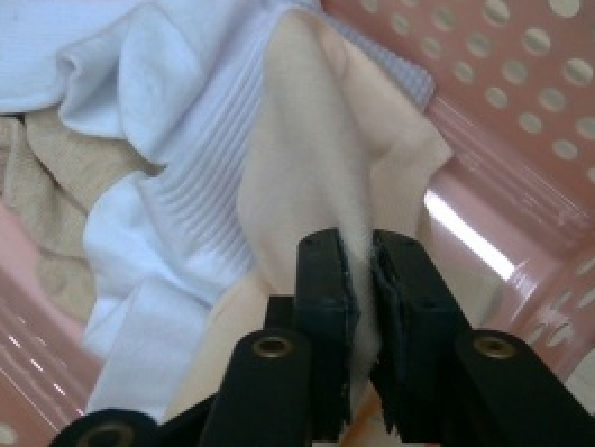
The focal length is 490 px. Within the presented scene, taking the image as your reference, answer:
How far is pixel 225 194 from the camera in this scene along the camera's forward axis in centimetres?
16.0

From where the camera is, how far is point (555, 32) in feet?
0.449

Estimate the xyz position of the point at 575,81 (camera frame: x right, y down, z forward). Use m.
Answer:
(0.083, -0.042, 0.144)

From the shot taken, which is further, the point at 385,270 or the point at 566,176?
the point at 566,176

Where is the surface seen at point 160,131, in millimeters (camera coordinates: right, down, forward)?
(-44, -29, 159)

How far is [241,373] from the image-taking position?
0.065 metres

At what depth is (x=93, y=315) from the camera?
0.556 feet

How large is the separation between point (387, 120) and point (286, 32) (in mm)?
47

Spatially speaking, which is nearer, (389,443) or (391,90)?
(389,443)

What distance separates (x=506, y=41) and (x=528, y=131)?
0.036m

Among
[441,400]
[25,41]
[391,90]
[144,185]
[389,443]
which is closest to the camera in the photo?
[441,400]

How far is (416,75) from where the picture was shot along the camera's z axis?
7.40 inches

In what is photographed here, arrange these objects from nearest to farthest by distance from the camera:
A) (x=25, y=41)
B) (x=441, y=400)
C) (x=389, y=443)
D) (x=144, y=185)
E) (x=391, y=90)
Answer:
(x=441, y=400), (x=389, y=443), (x=144, y=185), (x=391, y=90), (x=25, y=41)

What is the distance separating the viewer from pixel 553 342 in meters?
0.138

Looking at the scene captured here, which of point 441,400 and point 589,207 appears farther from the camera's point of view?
point 589,207

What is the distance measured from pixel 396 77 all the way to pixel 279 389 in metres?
0.151

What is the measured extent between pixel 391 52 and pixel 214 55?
2.67 inches

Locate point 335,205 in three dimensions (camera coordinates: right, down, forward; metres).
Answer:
(0.009, -0.004, 0.113)

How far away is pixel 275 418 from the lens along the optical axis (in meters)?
0.056

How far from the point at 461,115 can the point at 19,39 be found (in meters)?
0.179

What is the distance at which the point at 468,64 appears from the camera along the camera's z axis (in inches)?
6.75

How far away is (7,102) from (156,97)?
0.191 feet

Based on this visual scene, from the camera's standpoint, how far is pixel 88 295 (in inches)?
6.80
